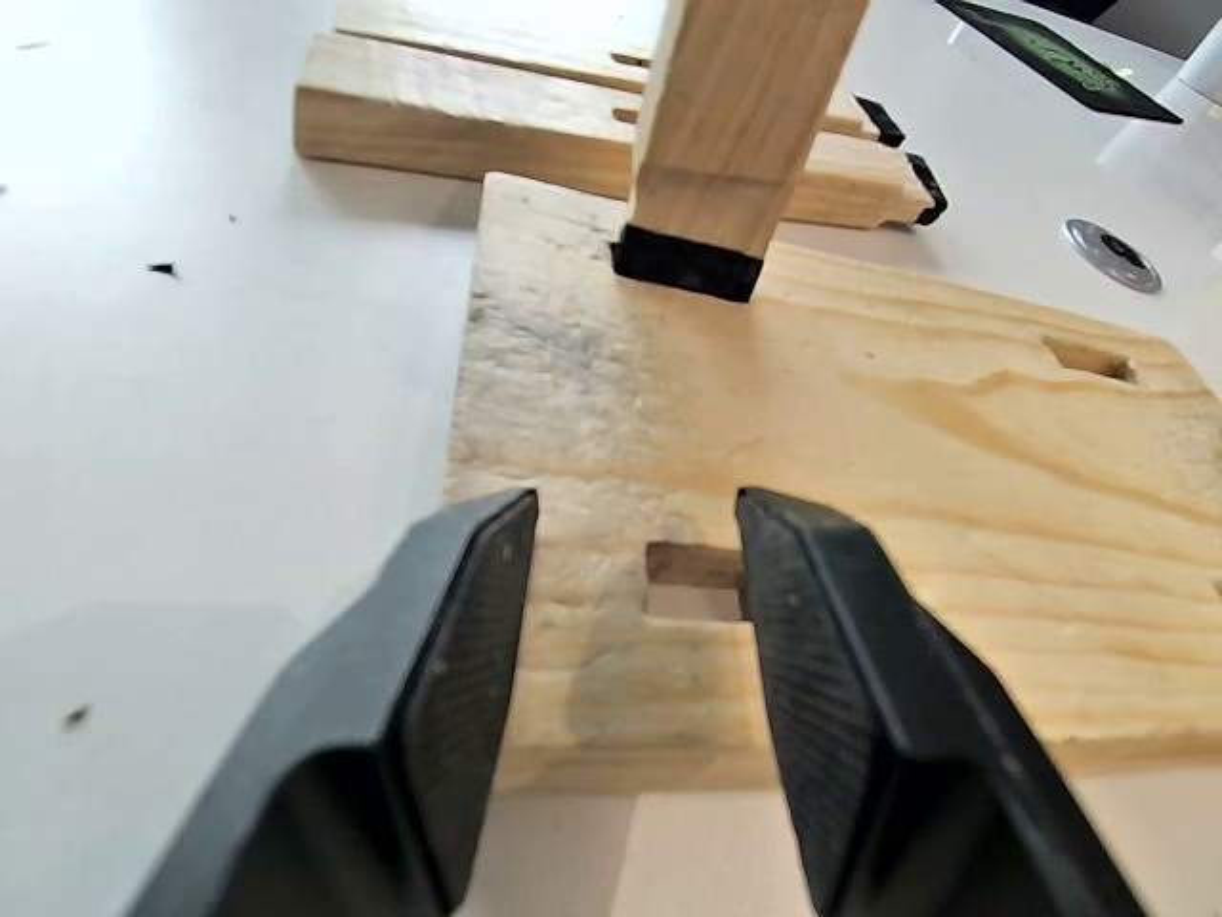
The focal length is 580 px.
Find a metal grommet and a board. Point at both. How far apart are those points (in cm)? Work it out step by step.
Metal grommet: pixel (1104, 249), depth: about 29.7 cm
Board: pixel (1024, 449), depth: about 15.8 cm
Difference across the image: about 17.8 cm
Depth difference = 29.7 - 15.8 = 13.9 cm
Distance = sqrt(difference across the image^2 + depth difference^2) = sqrt(17.8^2 + 13.9^2) = 22.6 cm
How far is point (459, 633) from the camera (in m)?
0.065
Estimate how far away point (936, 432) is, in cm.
15.3
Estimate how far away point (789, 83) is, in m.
0.135
